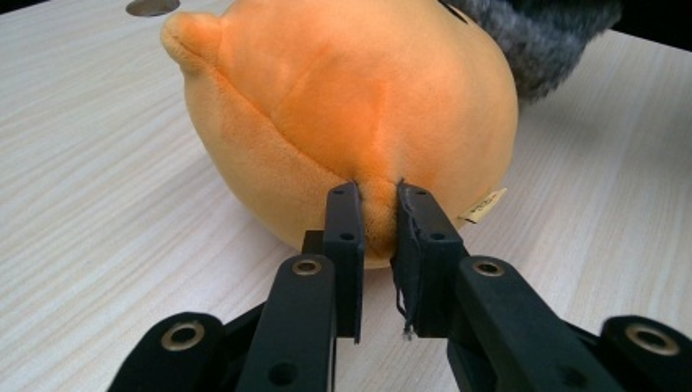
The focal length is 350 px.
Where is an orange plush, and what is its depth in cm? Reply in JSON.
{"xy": [346, 90], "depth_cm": 11.4}
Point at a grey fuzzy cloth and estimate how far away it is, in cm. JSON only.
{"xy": [541, 30], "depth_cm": 17.3}
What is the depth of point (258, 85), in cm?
10.7
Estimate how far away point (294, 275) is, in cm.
6.8
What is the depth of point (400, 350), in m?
0.143
